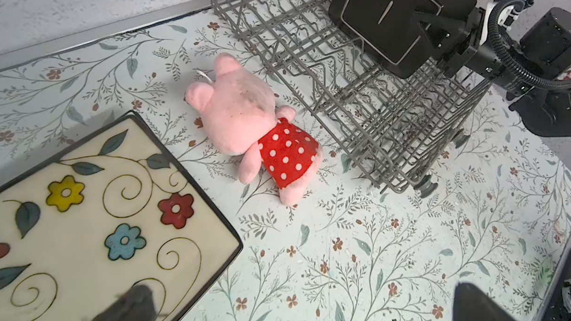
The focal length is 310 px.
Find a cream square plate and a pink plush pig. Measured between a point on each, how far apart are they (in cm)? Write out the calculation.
Cream square plate: pixel (105, 222), depth ≈ 34.2 cm
Pink plush pig: pixel (245, 126), depth ≈ 40.0 cm
Difference across the image ≈ 17.0 cm
Depth difference = 40.0 − 34.2 = 5.8 cm
Straight-line distance = √(difference across the image² + depth difference²) = √(17.0² + 5.8²) = 18.0 cm
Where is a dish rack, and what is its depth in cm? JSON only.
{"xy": [392, 120], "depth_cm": 57.9}
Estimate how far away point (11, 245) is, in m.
0.308
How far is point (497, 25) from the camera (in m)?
0.432
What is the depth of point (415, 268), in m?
0.466
